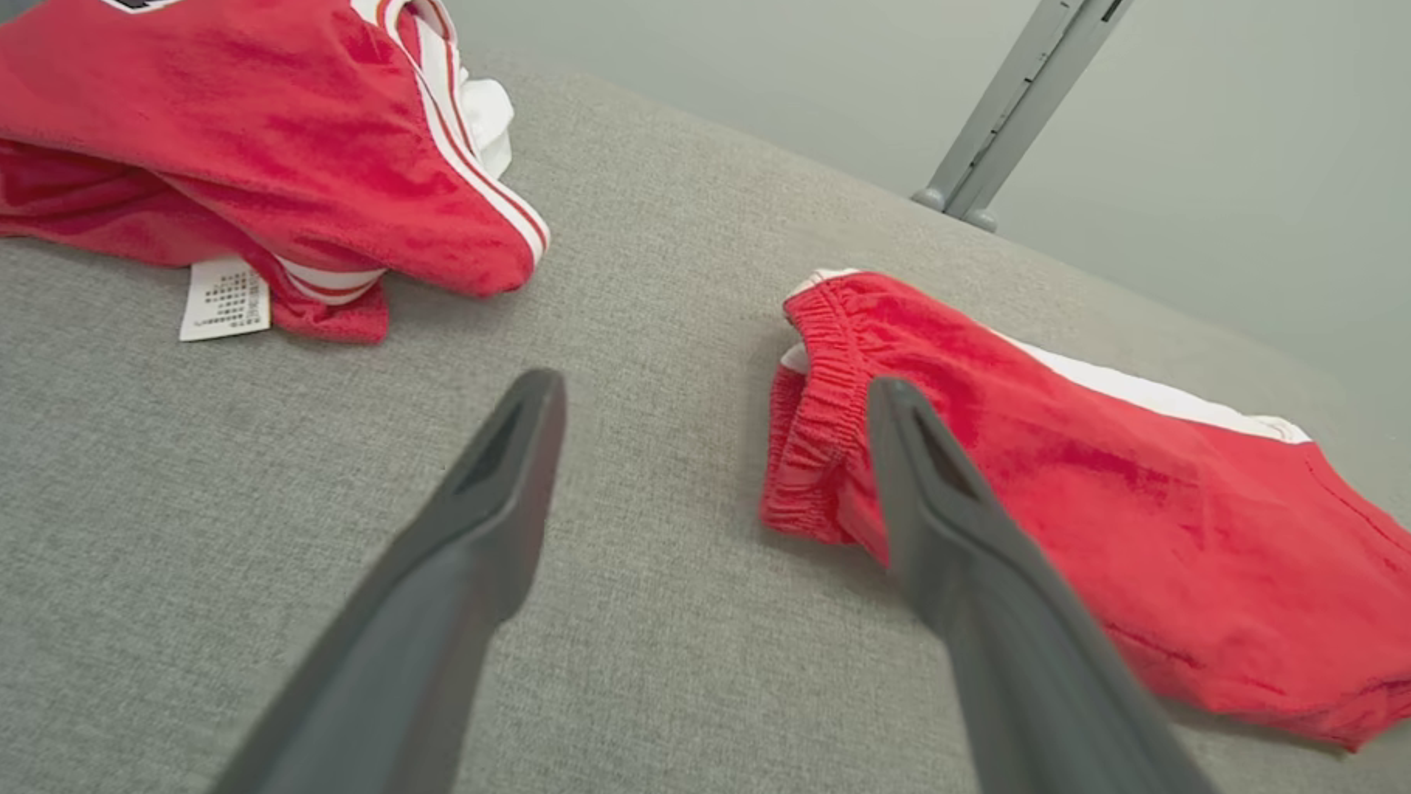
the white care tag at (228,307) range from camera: 9.1 inches.
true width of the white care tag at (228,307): 1.0 inches.
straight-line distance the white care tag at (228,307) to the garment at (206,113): 2.3 inches.
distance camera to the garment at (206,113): 8.4 inches.
